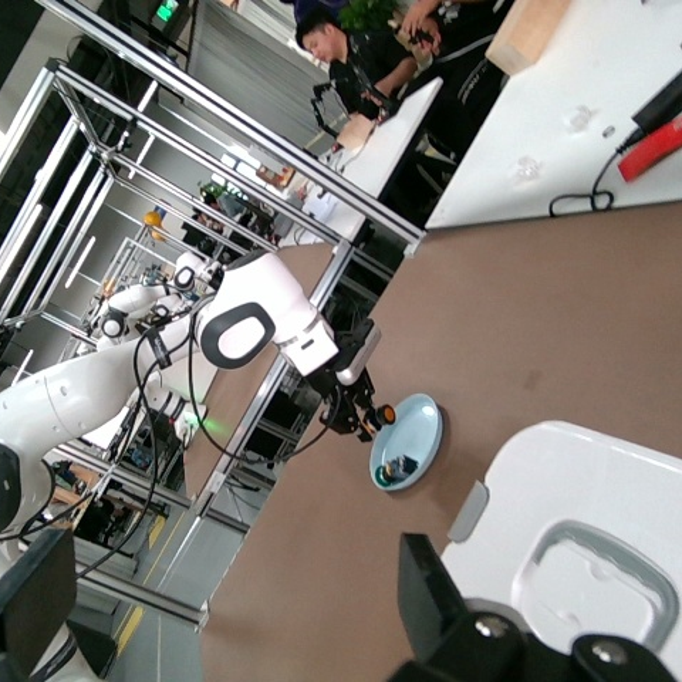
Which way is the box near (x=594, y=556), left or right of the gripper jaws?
right
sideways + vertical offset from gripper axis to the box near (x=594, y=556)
right by 25.1 cm and down by 12.8 cm
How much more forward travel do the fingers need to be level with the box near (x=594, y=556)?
23.0 cm
